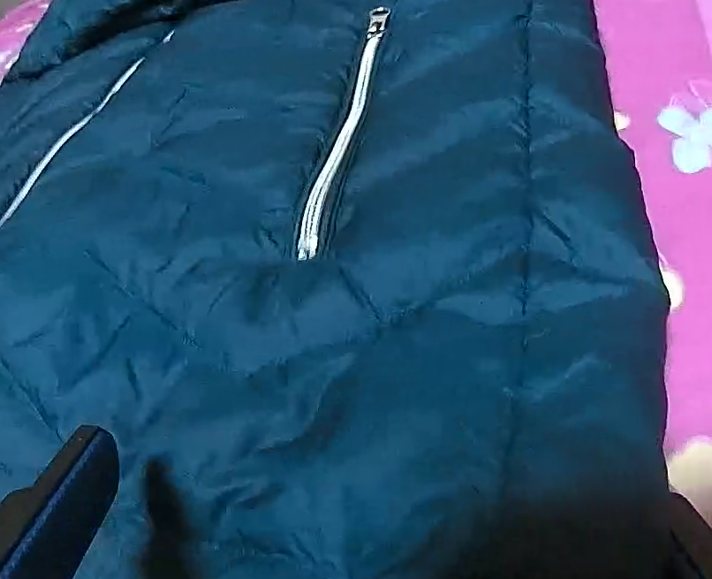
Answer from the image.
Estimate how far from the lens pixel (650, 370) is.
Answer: 104 millimeters.
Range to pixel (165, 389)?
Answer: It's 140 millimeters away.
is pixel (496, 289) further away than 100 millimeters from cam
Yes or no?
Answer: yes
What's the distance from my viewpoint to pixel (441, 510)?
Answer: The camera is 96 millimeters from pixel (441, 510).
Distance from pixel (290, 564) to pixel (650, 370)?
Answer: About 86 millimeters apart.
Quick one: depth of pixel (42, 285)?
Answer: The camera is 172 millimeters from pixel (42, 285).
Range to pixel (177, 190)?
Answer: The camera is 193 millimeters from pixel (177, 190).
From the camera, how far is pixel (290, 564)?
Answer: The depth is 104 millimeters.
